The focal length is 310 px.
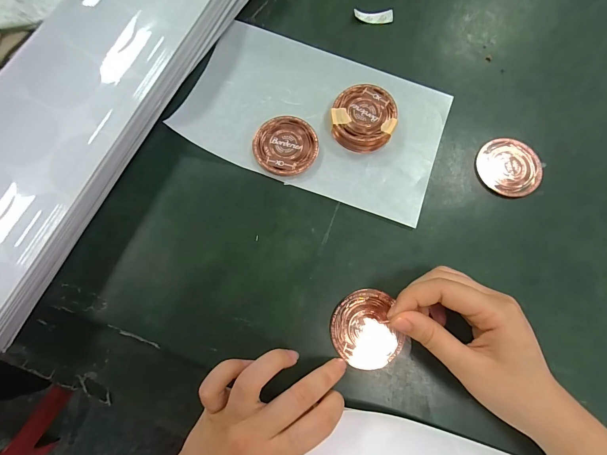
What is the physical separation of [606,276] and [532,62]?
0.232 meters

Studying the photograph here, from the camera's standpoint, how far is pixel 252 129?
30.5 cm

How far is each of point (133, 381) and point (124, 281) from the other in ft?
0.272

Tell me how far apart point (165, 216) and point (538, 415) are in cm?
31.2

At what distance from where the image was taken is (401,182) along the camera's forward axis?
0.294 m

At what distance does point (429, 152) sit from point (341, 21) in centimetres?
17.7

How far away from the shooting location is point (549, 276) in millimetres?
279

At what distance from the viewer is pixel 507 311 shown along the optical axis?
0.647 feet

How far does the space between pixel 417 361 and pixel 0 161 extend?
14.92 inches

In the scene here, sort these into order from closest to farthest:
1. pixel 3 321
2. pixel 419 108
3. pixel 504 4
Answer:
pixel 3 321, pixel 419 108, pixel 504 4

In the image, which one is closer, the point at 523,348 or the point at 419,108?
the point at 523,348

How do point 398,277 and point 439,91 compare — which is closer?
point 398,277

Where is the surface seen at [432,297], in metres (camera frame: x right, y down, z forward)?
(0.090, 0.049, 0.212)

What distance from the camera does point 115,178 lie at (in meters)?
0.264

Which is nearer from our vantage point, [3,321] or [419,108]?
[3,321]

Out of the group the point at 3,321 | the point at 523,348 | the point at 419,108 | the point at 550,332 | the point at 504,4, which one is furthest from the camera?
the point at 504,4

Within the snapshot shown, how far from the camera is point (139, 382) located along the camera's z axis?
253 mm

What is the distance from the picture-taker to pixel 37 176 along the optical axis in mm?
259

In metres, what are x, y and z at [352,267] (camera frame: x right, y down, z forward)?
(0.043, 0.035, 0.272)

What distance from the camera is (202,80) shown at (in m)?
0.312

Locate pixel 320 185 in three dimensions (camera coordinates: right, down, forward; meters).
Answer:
(0.016, -0.040, 0.291)

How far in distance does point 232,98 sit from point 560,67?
35.5 centimetres

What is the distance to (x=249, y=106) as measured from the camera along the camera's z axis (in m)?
0.312
